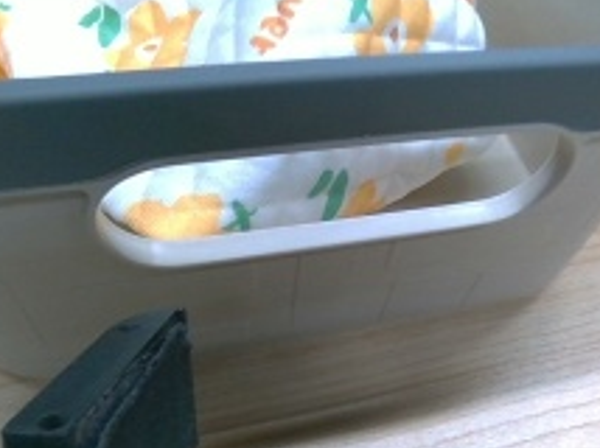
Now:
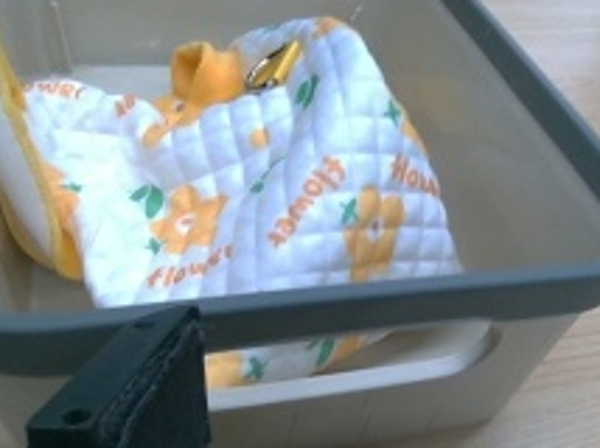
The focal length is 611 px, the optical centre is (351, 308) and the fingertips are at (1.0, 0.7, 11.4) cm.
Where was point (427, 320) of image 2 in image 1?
[471, 127]
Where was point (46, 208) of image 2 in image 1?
out of view
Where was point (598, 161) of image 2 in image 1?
out of view
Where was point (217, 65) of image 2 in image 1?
out of view
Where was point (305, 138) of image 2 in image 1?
out of view
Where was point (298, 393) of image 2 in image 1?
[298, 242]
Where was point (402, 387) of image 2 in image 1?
[436, 237]
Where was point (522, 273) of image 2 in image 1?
out of view
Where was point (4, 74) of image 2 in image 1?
out of view
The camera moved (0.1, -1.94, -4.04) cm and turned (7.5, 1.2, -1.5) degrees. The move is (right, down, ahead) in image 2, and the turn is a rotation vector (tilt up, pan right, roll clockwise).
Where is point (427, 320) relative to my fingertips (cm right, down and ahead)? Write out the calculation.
Match in image 1: (471, 127)
Lens distortion: small
Without the rotation = (471, 127) rotated by (-7.5, -1.2, 1.5) degrees = (458, 215)
Shift in y = 215 - 320 = -105 px
Pixels from centre = 215 - 308 = -93 px
Depth = (focal length * move down - pixels from centre * move ahead) / shift = (611 * (-1.94) - (-93) * (-4.04)) / (-105) = (-1185.34 - 375.72) / (-105) = -1561.06 / (-105) = 14.9 cm
Right of the camera = (x - centre x) * depth / focal length = (427 - 351) * 14.9 / 611 = 1.9 cm
Down from the camera = (y - centre y) * depth / focal length = (320 - 308) * 14.9 / 611 = 0.3 cm
Offset = (right, down, depth) - fingertips = (1.9, 0.3, 14.9) - (1.0, 0.7, 11.4) = (0.9, -0.4, 3.5) cm
Is that point where the fingertips would close? no
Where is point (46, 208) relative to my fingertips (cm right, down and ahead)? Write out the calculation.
Match in image 1: out of view, so can't triangulate
Depth ~ 19.0 cm
Right of the camera = (x - centre x) * depth / focal length = (46 - 351) * 19.0 / 611 = -9.5 cm
Down from the camera = (y - centre y) * depth / focal length = (208 - 308) * 19.0 / 611 = -3.1 cm
Offset = (right, down, depth) - fingertips = (-9.5, -3.1, 19.0) - (1.0, 0.7, 11.4) = (-10.5, -3.8, 7.6) cm
Is that point where the fingertips would close? no
